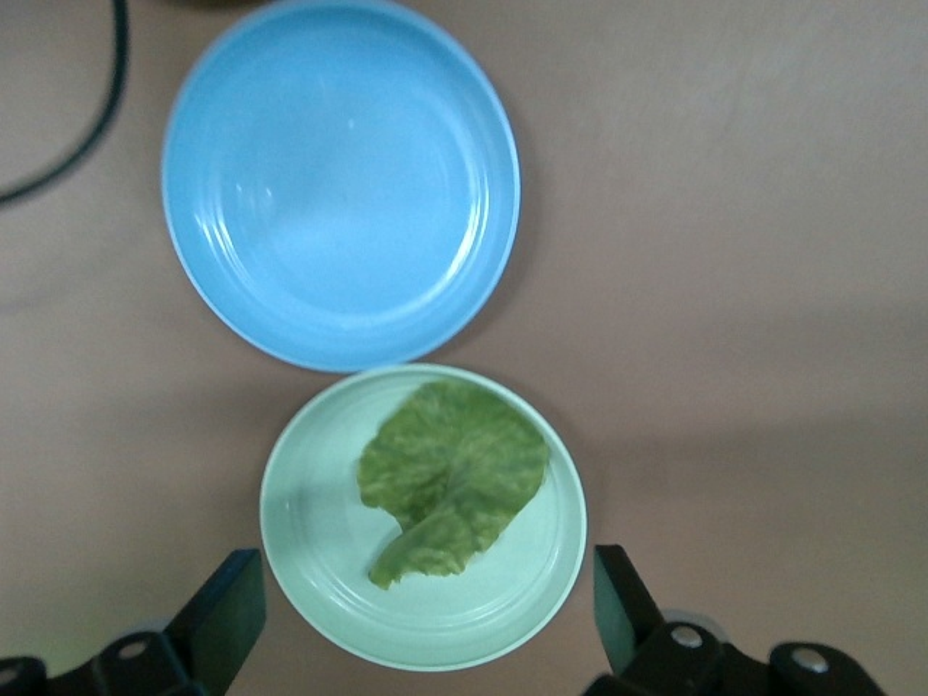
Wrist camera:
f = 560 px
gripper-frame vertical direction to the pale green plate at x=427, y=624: Down
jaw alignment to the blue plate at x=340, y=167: 6.0 cm left and 14.5 cm up
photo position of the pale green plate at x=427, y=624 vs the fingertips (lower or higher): Lower
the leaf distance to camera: 34.5 cm
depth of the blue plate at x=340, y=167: 32.0 cm
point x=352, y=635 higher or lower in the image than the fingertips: Lower
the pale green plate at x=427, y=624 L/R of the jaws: Left
